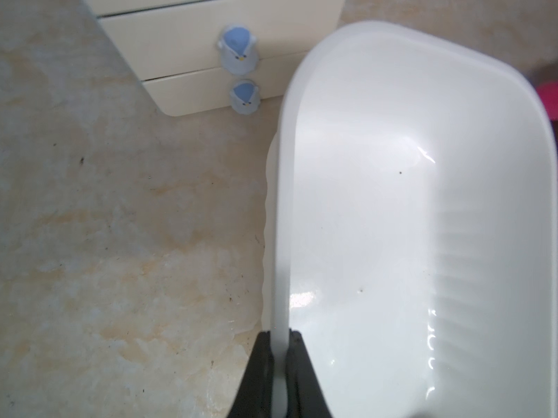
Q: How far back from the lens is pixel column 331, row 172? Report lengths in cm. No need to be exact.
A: 16
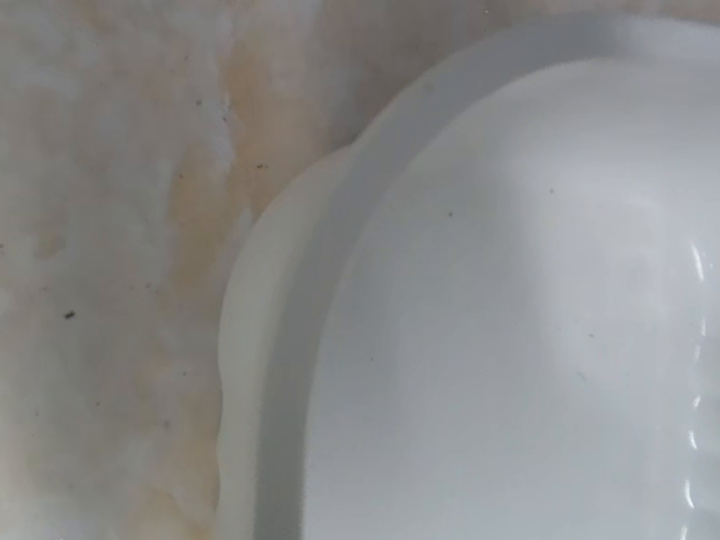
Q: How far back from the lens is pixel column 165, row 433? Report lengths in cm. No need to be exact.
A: 13
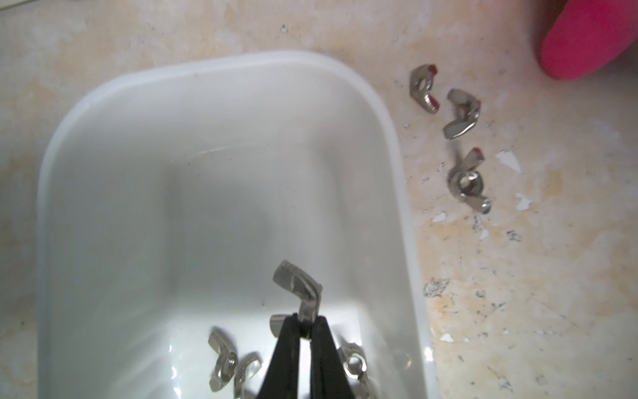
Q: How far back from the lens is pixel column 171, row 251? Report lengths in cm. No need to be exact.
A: 16
